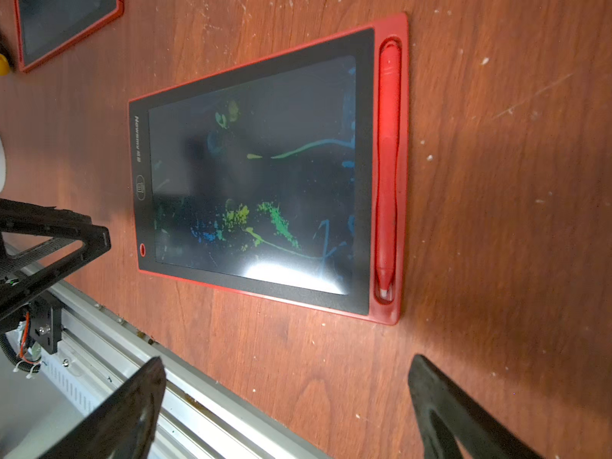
Query: Point (579, 190): less than 8.3 cm from camera? True or false?
Result: false
Query: How do point (51, 108) and point (138, 230) compare, which is closer to the camera? Reply in plain English.
Result: Point (138, 230), by the look of it.
Query: Which is farther away in this picture, point (580, 249) or point (251, 322)? Reply in plain English.
Result: Probably point (251, 322).
Query: Estimate the distance between the camera and point (431, 389). In centimetres, please. Reply in plain English.
Result: About 8.5 cm from the camera.
Query: Tell me the distance from the viewpoint to point (241, 410). In centimetres, please. Reply in plain English.
Result: Roughly 18.9 cm.
